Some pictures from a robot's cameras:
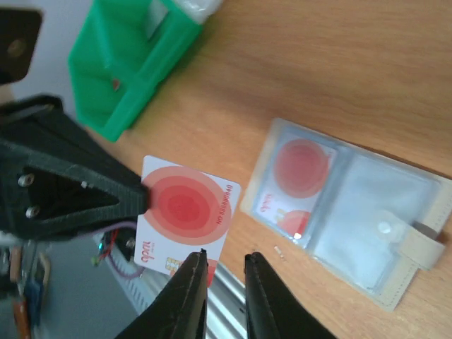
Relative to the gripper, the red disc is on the right.
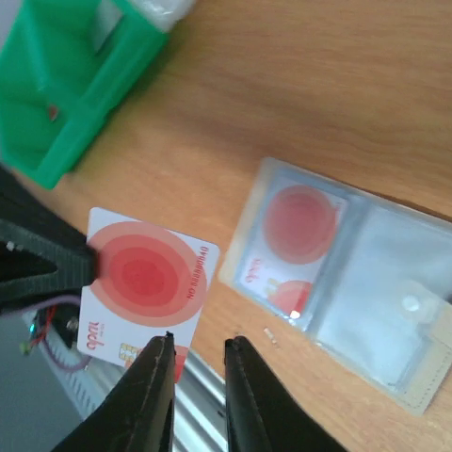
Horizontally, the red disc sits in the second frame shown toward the right.
